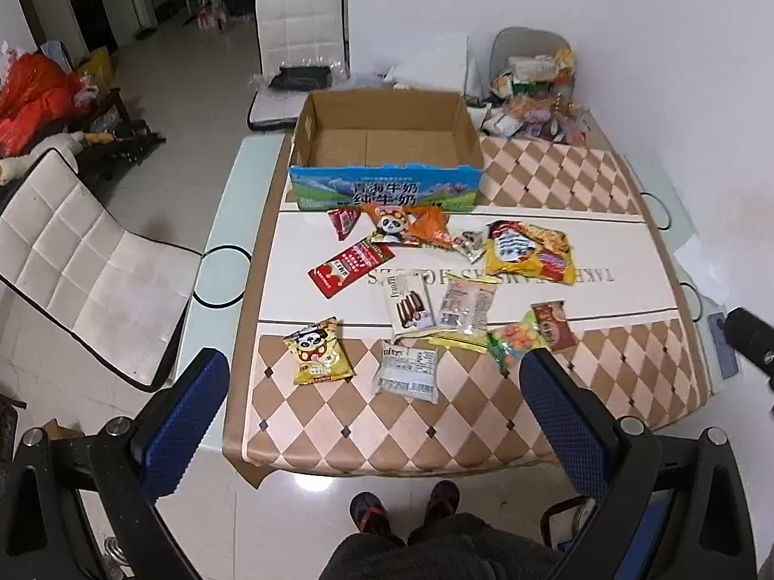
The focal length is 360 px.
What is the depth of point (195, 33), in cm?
294.5
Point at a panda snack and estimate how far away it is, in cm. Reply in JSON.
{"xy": [317, 350], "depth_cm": 48.7}
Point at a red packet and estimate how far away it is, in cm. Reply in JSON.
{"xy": [358, 259], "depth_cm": 60.0}
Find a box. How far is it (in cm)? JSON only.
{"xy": [387, 147], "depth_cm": 75.8}
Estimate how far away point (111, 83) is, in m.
2.483
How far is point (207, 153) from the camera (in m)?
1.817
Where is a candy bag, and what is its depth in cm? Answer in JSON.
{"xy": [516, 248], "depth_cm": 57.6}
